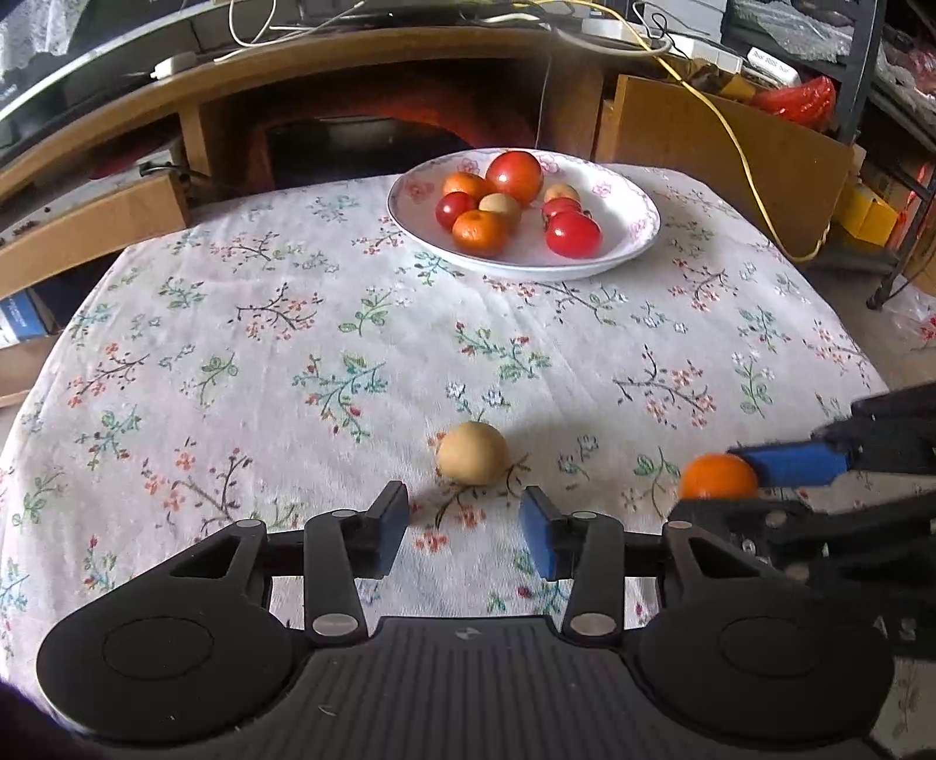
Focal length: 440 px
depth reading for the round orange mandarin ... 14.1 cm
the small round tan fruit vs the white flower-rimmed plate nearer camera ... the small round tan fruit
grip width for the small round tan fruit ... 2.8 cm
